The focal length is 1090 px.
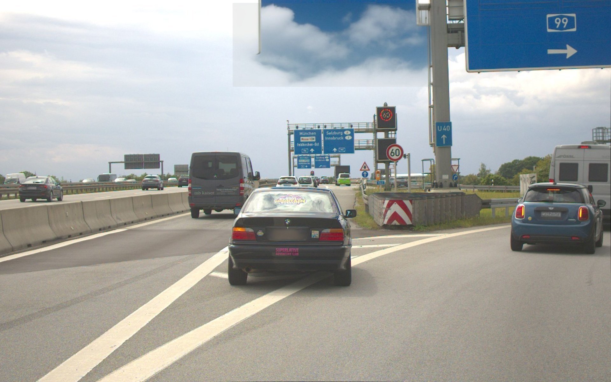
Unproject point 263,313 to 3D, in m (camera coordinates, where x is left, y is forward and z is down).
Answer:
(0.44, 11.98, 1.38)

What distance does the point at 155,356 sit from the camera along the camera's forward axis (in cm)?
913

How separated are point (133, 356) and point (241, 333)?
1496mm

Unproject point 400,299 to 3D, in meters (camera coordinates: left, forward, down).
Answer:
(-1.19, 13.49, 1.38)

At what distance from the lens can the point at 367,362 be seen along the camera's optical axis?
8.91 metres

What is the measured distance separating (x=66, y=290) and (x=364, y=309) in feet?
13.8

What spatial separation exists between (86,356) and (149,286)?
226 inches

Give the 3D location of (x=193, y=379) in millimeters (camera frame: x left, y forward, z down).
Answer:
(816, 8116, 1421)

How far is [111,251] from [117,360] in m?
12.1

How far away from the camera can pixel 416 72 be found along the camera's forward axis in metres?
39.3

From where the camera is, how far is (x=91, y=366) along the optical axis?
8621 millimetres

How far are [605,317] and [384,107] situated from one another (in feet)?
218

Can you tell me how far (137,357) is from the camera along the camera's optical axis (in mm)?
9132

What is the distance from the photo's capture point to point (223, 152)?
120 feet

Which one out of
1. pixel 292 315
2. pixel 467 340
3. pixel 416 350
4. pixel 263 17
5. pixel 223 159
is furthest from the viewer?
pixel 263 17

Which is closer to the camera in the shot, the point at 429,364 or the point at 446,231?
the point at 429,364

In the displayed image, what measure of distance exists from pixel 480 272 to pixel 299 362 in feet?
29.8

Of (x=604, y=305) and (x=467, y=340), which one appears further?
(x=604, y=305)

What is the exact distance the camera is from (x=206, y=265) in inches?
720

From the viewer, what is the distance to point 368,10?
39.3 m

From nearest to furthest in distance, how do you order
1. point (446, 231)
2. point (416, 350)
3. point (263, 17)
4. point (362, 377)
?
point (362, 377) → point (416, 350) → point (446, 231) → point (263, 17)

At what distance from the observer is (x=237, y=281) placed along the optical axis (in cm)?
1490
